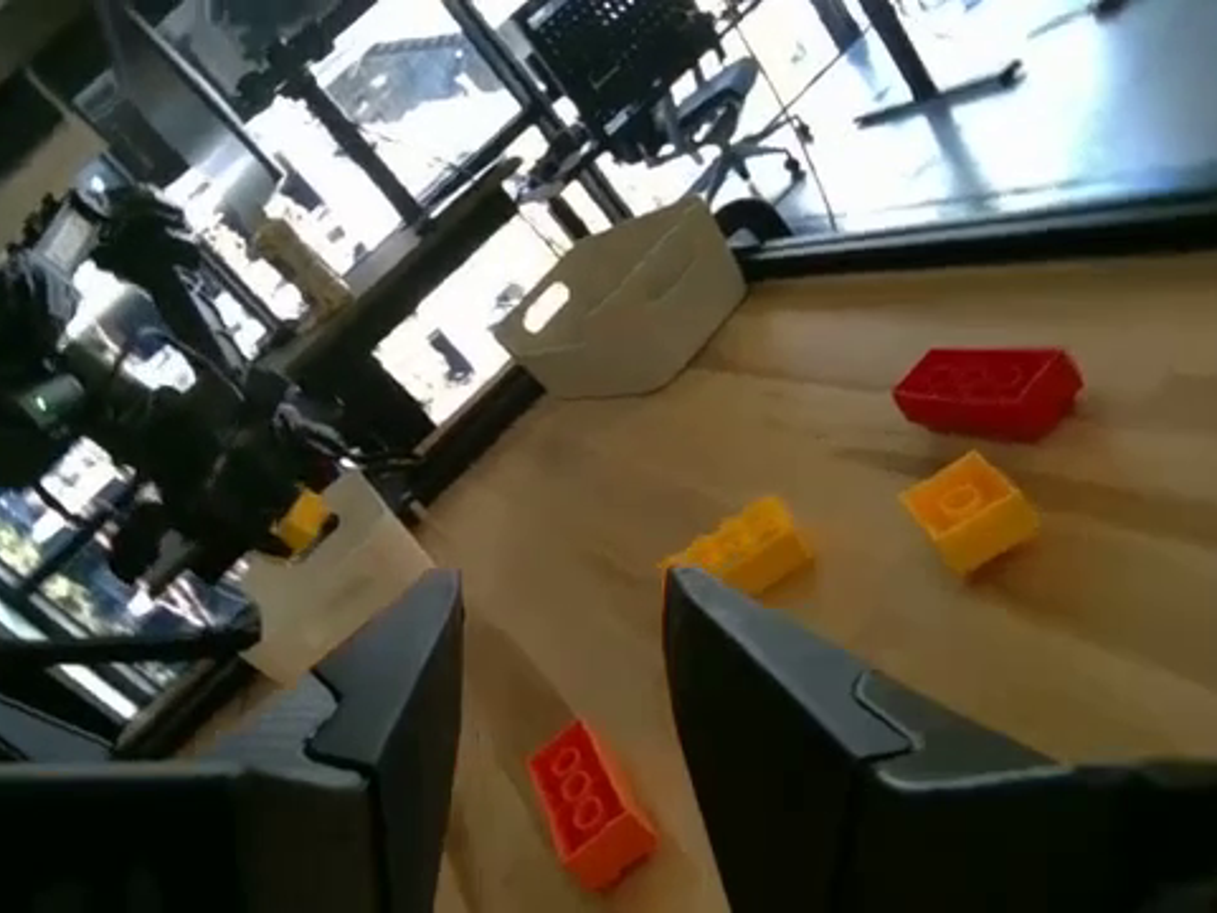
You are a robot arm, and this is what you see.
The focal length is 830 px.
If the yellow block located at [967, 505] tows the orange block located at [599, 828] behind it, which way is the pair heading in the image, left or right?
Answer: Right.
Measuring distance in pixels from the image's bottom edge, which of the orange block located at [599, 828] or the yellow block located at [967, 505] is closer?
Answer: The orange block.
Horizontally in the camera view, the space between the orange block located at [599, 828] and the yellow block located at [967, 505] lies on which side of the yellow block located at [967, 505], right or left?
Answer: Left.
Reading the photo as a north-up map, which of the orange block located at [599, 828] or the red block located at [977, 391] would you reach first when walking in from its southern edge?
Answer: The orange block.
If the arm reached for the image centre instead of the red block located at [977, 391], which way would it be off from the red block located at [977, 391], right or left?
Answer: Left.
